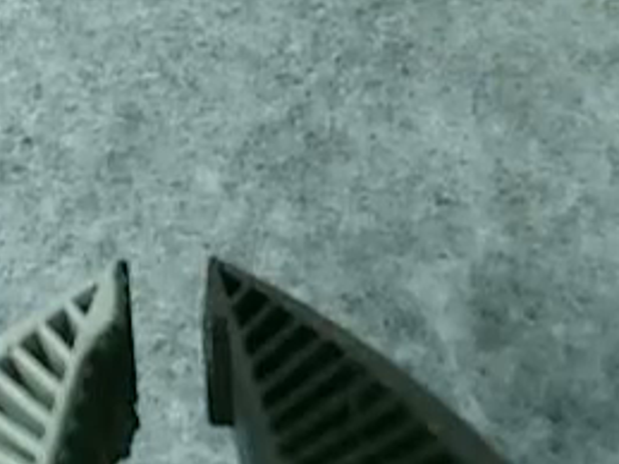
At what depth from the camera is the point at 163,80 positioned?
19.3cm

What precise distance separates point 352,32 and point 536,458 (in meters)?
0.078

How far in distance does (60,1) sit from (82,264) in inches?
2.16

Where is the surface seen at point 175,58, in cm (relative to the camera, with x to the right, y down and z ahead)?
(-2.4, -3.2, 19.4)

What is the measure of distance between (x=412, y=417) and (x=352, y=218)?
0.082 metres

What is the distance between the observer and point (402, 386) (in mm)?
102

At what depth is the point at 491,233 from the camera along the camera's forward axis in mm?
173

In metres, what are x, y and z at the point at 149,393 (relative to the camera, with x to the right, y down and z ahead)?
(-0.026, 0.026, 0.173)

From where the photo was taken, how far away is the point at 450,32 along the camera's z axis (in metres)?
0.187

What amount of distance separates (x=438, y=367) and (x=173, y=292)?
0.044m

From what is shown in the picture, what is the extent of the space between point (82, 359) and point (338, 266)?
0.239 ft

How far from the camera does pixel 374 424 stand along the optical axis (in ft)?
0.327

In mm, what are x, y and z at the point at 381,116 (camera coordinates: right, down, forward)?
(12, -20, 183)

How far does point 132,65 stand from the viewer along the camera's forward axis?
0.195 m

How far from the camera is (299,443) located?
0.323 ft

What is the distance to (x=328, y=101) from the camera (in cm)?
18.6

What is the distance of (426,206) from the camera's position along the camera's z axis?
17.6 cm

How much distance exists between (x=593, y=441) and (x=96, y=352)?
0.081 m
